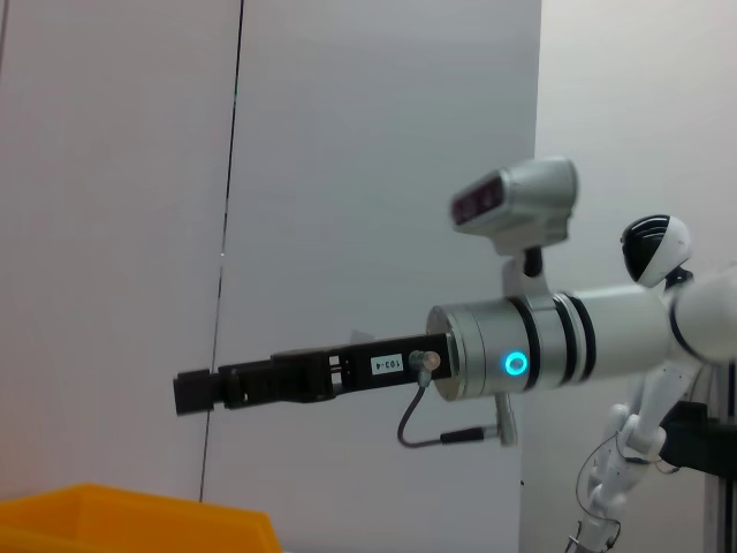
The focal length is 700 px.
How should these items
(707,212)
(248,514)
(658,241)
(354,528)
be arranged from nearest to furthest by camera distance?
(248,514) → (354,528) → (658,241) → (707,212)

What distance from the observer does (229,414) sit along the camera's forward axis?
0.91 meters

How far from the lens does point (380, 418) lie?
0.88m

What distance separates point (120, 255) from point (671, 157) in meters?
2.21

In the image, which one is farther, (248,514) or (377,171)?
(377,171)

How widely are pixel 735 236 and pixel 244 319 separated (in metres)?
2.08

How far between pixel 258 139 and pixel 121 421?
40.9cm

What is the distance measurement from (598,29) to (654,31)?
19.4 cm

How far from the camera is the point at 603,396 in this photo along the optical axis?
2.41 m

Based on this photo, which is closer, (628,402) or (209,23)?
(209,23)

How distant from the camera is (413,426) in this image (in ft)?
2.85

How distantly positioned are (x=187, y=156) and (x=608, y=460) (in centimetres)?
151.3

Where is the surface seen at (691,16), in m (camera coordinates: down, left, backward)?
(-0.926, -1.163, -2.491)

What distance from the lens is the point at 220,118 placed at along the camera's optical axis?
0.92 meters

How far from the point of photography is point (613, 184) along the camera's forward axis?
8.055 feet

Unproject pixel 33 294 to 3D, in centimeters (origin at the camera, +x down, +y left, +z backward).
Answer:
(1.3, 27.8, -60.3)

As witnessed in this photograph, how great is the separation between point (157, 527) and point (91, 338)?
19.9 centimetres

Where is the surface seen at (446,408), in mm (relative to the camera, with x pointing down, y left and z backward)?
(159, -105, -866)

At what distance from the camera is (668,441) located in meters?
2.10

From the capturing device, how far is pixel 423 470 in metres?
0.86

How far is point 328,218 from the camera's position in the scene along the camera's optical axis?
91.5 cm

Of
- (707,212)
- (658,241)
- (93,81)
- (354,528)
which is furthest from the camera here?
(707,212)
